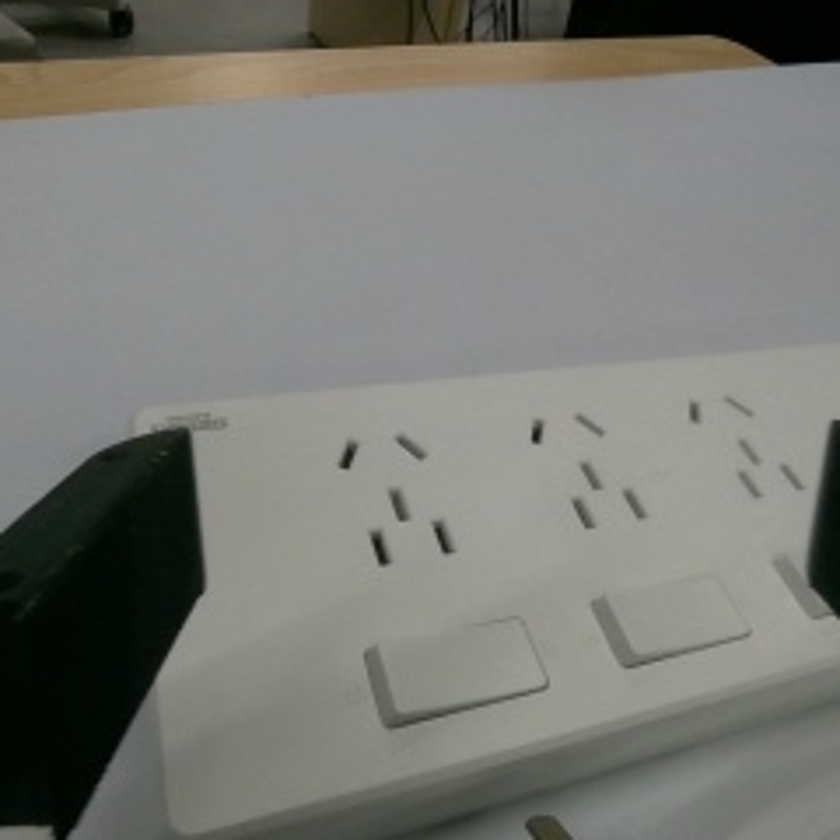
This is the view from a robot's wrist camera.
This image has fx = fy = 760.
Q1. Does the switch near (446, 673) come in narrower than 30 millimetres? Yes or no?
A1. yes

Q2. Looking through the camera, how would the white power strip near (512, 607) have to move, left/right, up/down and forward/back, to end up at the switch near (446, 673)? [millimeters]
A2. left 12 millimetres; down 8 millimetres; back 13 millimetres

